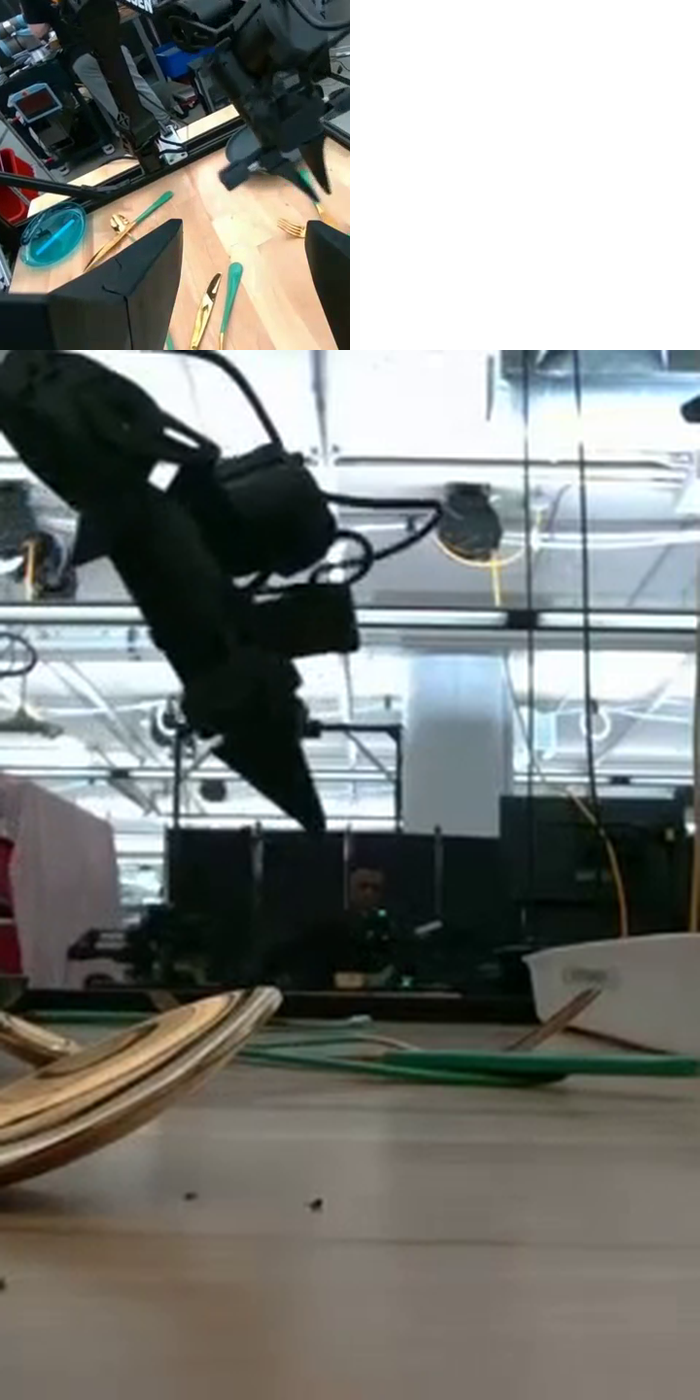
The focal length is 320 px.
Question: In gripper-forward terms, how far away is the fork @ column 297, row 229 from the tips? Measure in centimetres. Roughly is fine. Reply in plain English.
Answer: 35 centimetres or so.

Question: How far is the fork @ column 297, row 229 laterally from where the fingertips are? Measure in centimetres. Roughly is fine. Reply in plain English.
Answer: It's 12 centimetres right.

